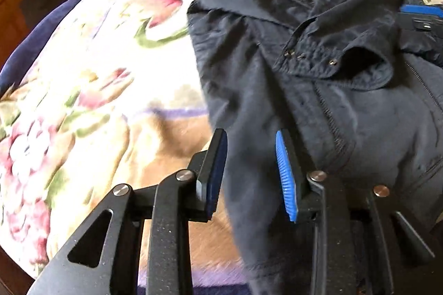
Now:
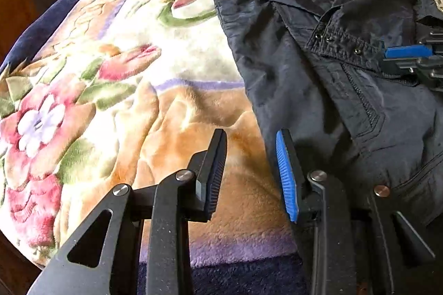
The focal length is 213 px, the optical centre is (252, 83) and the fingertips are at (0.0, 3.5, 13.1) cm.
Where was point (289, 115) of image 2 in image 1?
[246, 149]
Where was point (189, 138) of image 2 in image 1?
[153, 172]
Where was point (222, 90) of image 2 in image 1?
[189, 117]
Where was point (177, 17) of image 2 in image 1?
[150, 39]
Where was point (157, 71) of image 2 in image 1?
[129, 99]
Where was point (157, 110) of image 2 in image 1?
[127, 141]
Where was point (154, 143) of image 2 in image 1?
[124, 175]
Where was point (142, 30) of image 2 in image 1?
[118, 52]
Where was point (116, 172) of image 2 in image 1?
[93, 201]
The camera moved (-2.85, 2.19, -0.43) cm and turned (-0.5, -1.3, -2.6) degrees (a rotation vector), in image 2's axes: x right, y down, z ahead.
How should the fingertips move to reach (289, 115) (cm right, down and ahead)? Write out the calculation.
Same point in image 1: (246, 149)
Lens distortion: small
Without the rotation = (246, 149) rotated by (0.5, 1.3, 2.6) degrees = (248, 147)
Parallax in x = 248 - 289 = -41 px
Pixels from centre = 248 - 252 = -4 px
Depth = (focal length * move right - pixels from centre * move ahead) / parallax = (213 * (-2.85) - (-4) * (-0.43)) / (-41) = (-607.05 - 1.72) / (-41) = -608.77 / (-41) = 14.8 cm
Right of the camera = (x - centre x) * depth / focal length = (289 - 252) * 14.8 / 213 = 2.6 cm
Down from the camera = (y - centre y) * depth / focal length = (115 - 83) * 14.8 / 213 = 2.2 cm
From the fingertips = (right, down, depth) - fingertips = (2.6, 2.2, 14.8) - (0.0, 3.5, 13.1) = (2.6, -1.3, 1.7) cm
If I closed now, would that point be between the fingertips? no
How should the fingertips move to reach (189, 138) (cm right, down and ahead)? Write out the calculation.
Same point in image 1: (153, 172)
Lens distortion: too large to triangulate
Estimated depth ≈ 14.0 cm
Right of the camera ≈ -4.3 cm
Down from the camera ≈ 3.8 cm
From the fingertips = (right, down, depth) - fingertips = (-4.3, 3.8, 14.0) - (0.0, 3.5, 13.1) = (-4.3, 0.3, 0.9) cm
If I closed now, would that point be between the fingertips? maybe
